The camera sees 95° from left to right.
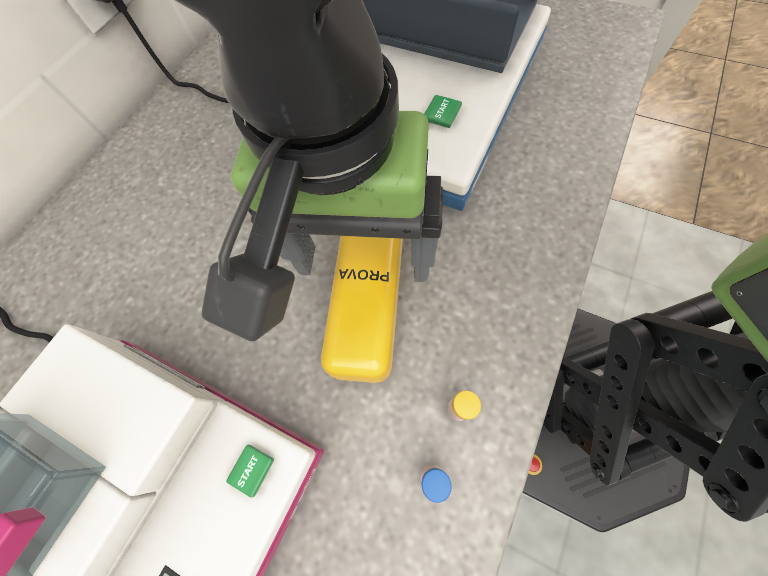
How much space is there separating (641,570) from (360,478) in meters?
1.174

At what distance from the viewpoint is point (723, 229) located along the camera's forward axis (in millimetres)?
1343

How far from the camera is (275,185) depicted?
135 mm

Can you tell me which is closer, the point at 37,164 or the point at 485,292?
the point at 485,292

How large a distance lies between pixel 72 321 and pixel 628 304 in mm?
1497

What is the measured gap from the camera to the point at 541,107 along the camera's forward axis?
43.9 cm

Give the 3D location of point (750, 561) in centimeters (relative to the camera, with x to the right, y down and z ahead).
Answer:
(100.5, 75.0, 96.2)

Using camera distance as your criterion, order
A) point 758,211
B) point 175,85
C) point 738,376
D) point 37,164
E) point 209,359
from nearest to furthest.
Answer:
point 209,359 → point 738,376 → point 37,164 → point 175,85 → point 758,211

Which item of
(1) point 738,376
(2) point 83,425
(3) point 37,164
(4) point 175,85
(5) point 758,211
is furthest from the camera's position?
(5) point 758,211

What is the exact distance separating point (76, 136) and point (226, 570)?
1.686 feet

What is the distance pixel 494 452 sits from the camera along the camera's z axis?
29.6 cm

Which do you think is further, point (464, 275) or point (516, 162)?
point (516, 162)

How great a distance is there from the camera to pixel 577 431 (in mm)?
771

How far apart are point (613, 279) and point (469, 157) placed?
1216 mm

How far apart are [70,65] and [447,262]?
0.491 meters

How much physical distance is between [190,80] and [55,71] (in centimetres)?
15.2

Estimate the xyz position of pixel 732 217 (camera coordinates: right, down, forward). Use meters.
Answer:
(1.350, -0.273, 1.359)

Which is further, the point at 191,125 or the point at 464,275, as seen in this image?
the point at 191,125

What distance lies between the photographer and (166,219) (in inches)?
16.28

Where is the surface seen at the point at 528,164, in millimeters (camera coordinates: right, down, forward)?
(168, -143, 407)

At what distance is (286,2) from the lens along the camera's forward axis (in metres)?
0.086

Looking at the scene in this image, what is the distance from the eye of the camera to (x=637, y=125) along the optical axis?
1.562 m

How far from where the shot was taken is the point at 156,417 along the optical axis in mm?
243
